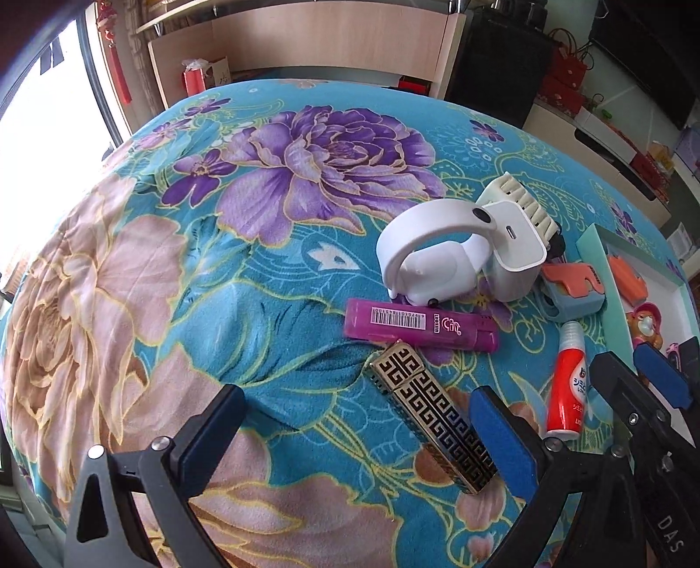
distance between the black-and-gold patterned case at 438,415 and the purple lighter at 420,326 (cm): 4.2
nearer to lens (the purple lighter at 420,326 / the black-and-gold patterned case at 438,415): black-and-gold patterned case
the spot at pixel 293,489 z-depth (cm): 9.6
the spot at pixel 178,410 z-depth (cm): 10.5
the spot at pixel 325,219 vs the spot at pixel 231,470 farther: spot at pixel 325,219
camera-to-spot at pixel 517,240 distance (cm): 11.2
